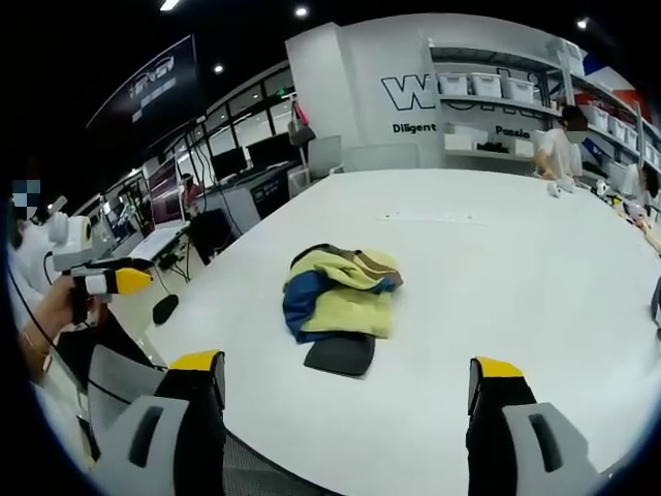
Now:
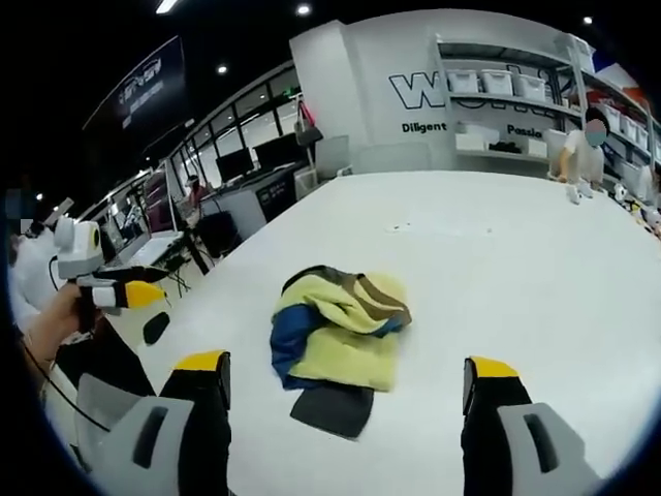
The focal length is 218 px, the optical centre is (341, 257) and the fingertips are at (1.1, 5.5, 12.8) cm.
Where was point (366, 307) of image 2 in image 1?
[365, 271]
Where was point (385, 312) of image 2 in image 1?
[380, 274]
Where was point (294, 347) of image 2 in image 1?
[306, 307]
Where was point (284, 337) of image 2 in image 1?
[297, 299]
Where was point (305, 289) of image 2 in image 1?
[313, 261]
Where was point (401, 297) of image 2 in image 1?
[393, 265]
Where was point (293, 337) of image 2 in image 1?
[305, 298]
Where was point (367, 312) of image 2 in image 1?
[366, 274]
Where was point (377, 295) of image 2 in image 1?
[373, 264]
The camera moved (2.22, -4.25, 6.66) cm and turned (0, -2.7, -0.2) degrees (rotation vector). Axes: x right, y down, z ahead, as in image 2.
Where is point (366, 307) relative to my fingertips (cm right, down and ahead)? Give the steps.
In image 1: (365, 271)
Lens distortion: small
Without the rotation = (365, 271) rotated by (0, 2.7, 0.2) degrees = (375, 271)
Parallax in y = 271 - 307 = -36 px
Pixels from centre = 271 - 257 = 14 px
Depth = (focal length * move down - pixels from centre * move ahead) / parallax = (218 * (-4.25) - 14 * 6.66) / (-36) = (-926.5 - 93.24) / (-36) = -1019.74 / (-36) = 28.3 cm
Right of the camera = (x - centre x) * depth / focal length = (366 - 341) * 28.3 / 218 = 3.2 cm
Down from the camera = (y - centre y) * depth / focal length = (307 - 257) * 28.3 / 218 = 6.5 cm
Offset = (right, down, depth) - fingertips = (3.2, 6.5, 28.3) - (1.1, 5.5, 12.8) = (2.1, 1.0, 15.5) cm
Between the fingers? no
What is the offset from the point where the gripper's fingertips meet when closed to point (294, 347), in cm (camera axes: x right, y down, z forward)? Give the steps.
In image 1: (306, 307)
Lens distortion: too large to triangulate
Estimated depth ~ 26.9 cm
Right of the camera ~ -6.2 cm
Down from the camera ~ 12.0 cm
Offset = (right, down, depth) - fingertips = (-6.2, 12.0, 26.9) - (1.1, 5.5, 12.8) = (-7.3, 6.5, 14.1) cm
Between the fingers? no
